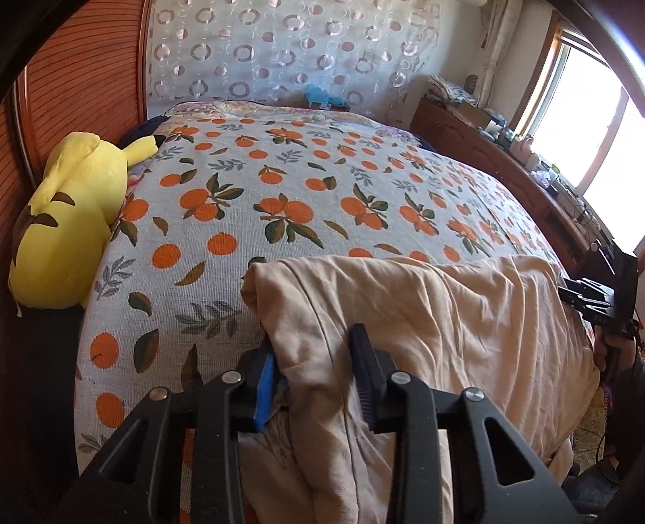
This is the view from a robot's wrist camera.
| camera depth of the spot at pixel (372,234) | 8 inches |
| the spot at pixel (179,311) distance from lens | 5 inches |
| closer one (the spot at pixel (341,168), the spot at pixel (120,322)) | the spot at pixel (120,322) |
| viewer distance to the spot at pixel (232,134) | 10 inches |
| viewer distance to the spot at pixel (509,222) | 12 inches |
